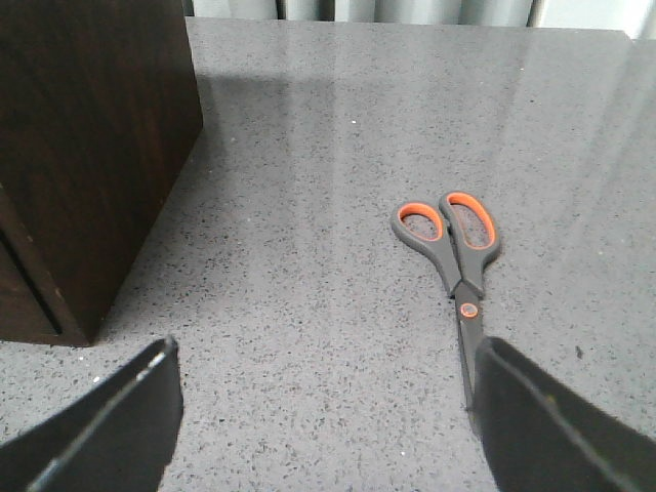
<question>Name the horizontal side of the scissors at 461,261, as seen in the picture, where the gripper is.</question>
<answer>left</answer>
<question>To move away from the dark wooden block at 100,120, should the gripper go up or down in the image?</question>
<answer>down</answer>
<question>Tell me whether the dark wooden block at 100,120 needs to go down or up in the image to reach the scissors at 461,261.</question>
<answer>down</answer>
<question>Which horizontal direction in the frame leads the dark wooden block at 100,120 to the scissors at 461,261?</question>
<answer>right</answer>
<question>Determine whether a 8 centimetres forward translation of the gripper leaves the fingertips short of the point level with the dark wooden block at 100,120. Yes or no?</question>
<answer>yes</answer>
